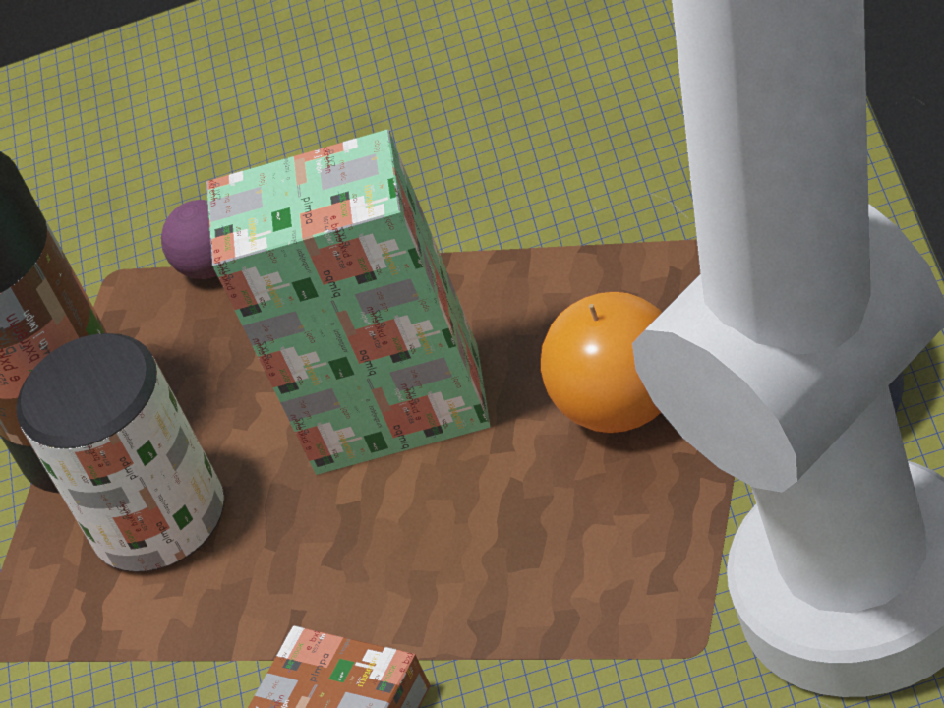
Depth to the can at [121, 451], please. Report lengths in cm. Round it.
144 centimeters
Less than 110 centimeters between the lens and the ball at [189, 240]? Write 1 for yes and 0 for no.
0
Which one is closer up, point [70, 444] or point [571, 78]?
Point [70, 444]
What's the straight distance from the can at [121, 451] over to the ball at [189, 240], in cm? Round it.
20 centimeters
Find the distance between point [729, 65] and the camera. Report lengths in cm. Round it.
104 centimeters
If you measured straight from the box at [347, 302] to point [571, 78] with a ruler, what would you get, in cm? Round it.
30 centimeters
